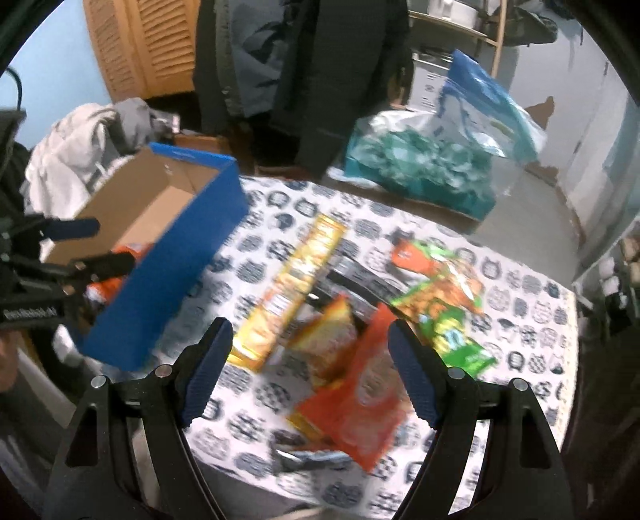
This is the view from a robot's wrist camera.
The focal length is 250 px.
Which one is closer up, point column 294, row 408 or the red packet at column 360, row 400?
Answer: the red packet at column 360, row 400
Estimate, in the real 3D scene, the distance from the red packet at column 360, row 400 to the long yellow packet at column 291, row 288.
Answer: 14.8 centimetres
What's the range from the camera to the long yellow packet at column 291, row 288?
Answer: 28.6 centimetres
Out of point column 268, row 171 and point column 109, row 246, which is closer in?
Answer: point column 109, row 246
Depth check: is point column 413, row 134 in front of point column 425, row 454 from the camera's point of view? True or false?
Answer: false
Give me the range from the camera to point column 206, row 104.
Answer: 57.3 centimetres
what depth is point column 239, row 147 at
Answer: 84.0 centimetres
